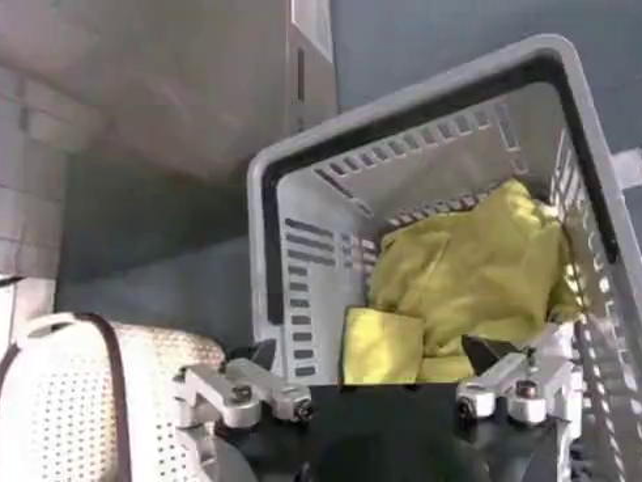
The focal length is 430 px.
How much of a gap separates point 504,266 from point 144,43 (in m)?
0.384

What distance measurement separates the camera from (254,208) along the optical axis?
1.368 ft

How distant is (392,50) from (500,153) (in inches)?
11.84

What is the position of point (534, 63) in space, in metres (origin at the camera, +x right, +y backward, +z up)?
(0.155, -0.302, 0.129)

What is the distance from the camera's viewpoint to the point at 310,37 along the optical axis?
62.9cm

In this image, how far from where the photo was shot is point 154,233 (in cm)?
70.8

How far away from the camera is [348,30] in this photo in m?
0.680

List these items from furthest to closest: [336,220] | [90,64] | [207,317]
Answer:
1. [207,317]
2. [336,220]
3. [90,64]

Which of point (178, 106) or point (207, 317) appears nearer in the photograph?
point (178, 106)

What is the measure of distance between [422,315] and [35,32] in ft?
1.348

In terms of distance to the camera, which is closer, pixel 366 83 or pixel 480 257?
pixel 480 257

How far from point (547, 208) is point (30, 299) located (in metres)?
1.053

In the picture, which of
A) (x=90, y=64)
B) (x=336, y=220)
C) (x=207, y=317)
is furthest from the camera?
(x=207, y=317)

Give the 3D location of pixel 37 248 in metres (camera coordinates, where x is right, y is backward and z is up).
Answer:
(-0.463, -0.740, -0.012)

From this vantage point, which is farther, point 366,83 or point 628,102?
point 366,83

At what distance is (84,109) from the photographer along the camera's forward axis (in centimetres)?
38.2

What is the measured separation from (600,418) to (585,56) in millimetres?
400

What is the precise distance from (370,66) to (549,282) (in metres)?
0.419

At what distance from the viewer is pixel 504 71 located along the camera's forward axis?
31.3cm

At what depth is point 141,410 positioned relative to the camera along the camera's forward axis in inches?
20.26

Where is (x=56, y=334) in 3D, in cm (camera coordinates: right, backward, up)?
(-34.2, -58.4, -12.2)

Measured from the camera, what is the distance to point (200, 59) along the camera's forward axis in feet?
1.445

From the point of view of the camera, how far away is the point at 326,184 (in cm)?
45.5
